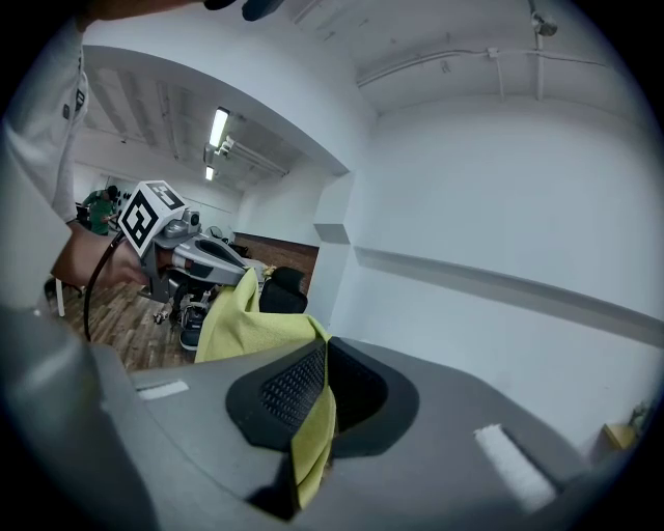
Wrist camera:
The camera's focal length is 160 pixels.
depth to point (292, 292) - 1.23 metres
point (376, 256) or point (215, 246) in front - point (215, 246)
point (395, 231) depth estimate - 1.13 metres
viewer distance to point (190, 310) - 1.47 metres
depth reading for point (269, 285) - 1.36 metres
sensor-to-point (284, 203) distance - 2.65 metres
